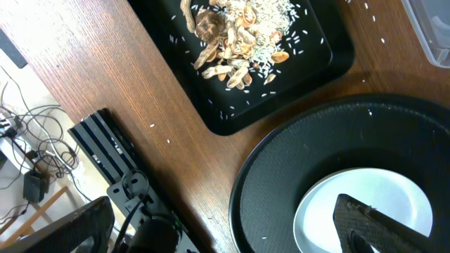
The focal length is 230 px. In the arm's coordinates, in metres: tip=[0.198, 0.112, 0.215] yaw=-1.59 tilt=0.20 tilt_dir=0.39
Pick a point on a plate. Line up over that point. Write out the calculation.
Plate: at (383, 189)
Where the gripper would land: (238, 107)
Offset right in the image ≈ 0.209 m
Offset up in the image ≈ -0.110 m
Image right, in the arm's axes = (cos(yaw), sin(yaw)) = (cos(-1.59), sin(-1.59)) = (-0.019, -1.000)
Image up, in the arm's axes = (-sin(yaw), cos(yaw)) = (1.000, -0.019)
Move = offset right × image right + offset up × image up = 0.209 × (-0.019, -1.000) + (-0.110) × (1.000, -0.019) = (-0.114, -0.207) m
Target = tip + move = (0.198, 0.112) + (-0.114, -0.207) = (0.084, -0.095) m
Length of the move = √((-0.114)² + (-0.207)²) = 0.236 m
Already lined up (within 0.02 m)? 0.236 ≥ 0.02, so no
